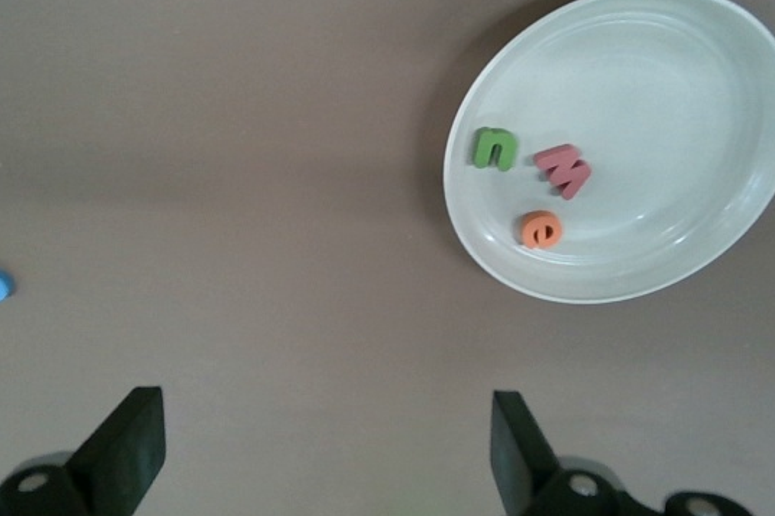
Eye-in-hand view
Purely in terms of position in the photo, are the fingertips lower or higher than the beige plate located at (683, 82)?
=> Lower
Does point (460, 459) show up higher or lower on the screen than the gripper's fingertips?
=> Lower
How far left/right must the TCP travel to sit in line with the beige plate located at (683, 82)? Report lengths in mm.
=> 192 mm right
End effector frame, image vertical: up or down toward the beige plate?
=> Up
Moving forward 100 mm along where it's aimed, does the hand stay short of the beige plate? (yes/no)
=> Yes
